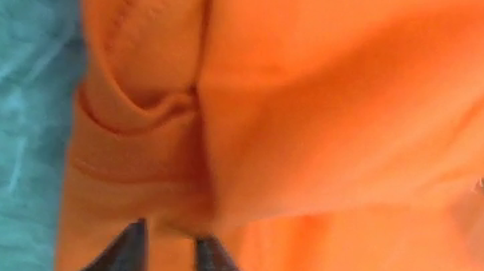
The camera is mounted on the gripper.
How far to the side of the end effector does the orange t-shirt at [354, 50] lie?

The side offset from the fingertips to the orange t-shirt works out to 5.6 cm to the right.

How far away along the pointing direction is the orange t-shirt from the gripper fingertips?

Depth-wise, along the approach, the orange t-shirt lies in front of the fingers by 5.1 cm.

